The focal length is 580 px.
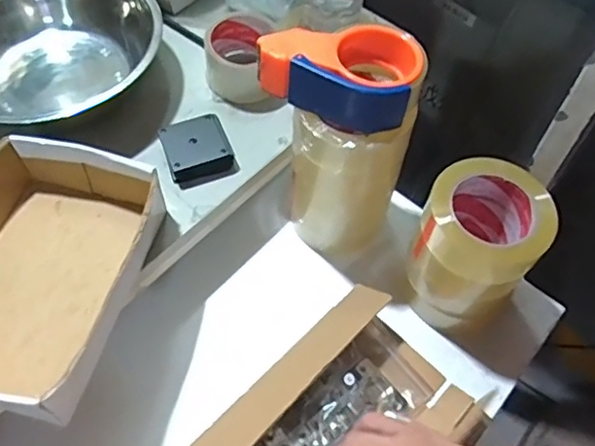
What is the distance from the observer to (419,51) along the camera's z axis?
50.4cm

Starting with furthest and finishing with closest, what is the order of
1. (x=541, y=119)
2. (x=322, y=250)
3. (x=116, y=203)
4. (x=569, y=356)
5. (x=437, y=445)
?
(x=569, y=356), (x=541, y=119), (x=322, y=250), (x=116, y=203), (x=437, y=445)

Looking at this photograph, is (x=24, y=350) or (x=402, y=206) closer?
(x=24, y=350)

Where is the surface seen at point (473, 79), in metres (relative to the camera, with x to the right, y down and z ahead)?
(0.258, -0.210, 0.837)

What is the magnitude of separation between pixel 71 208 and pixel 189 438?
25.6 cm

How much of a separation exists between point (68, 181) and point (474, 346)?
459mm

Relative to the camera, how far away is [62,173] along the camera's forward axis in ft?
1.904

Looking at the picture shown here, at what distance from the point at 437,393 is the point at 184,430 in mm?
257

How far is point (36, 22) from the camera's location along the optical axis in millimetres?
651

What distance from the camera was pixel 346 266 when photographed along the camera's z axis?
2.212 feet

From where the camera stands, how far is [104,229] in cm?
57.0

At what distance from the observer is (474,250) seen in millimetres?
516

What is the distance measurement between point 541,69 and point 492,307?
360 millimetres

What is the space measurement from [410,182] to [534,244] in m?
0.461

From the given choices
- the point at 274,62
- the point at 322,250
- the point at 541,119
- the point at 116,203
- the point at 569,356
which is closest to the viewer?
the point at 274,62

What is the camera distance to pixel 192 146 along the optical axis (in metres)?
0.605

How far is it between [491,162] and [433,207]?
0.223ft

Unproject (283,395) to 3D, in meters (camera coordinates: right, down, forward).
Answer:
(-0.013, 0.161, 0.537)

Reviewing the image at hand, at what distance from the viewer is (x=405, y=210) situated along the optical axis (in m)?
0.706

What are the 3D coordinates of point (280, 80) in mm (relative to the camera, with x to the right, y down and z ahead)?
(-15, -127, 508)

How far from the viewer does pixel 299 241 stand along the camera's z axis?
681 mm

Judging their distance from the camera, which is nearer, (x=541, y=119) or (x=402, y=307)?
(x=402, y=307)

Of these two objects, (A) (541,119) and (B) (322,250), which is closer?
(B) (322,250)
